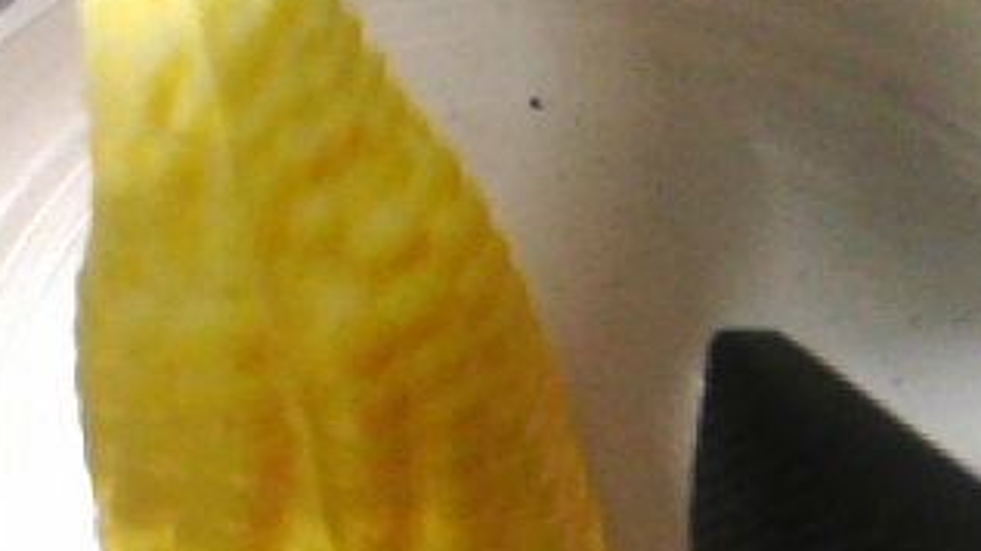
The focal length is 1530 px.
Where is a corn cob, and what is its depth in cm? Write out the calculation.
Position in the image: (329, 468)
Opposite edges: (84, 429), (537, 316)
Span in the image = sqrt((537 - 84)**2 + (429 - 316)**2) = 467 px
True span ~ 4.2 cm
Depth = focal length * true span / span in the image = 1530 * 4.2 / 467 = 13.8 cm
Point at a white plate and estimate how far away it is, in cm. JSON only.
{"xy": [824, 66], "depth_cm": 15.3}
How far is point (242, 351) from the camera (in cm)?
12.8
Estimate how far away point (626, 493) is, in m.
0.177
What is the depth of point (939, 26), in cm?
14.3
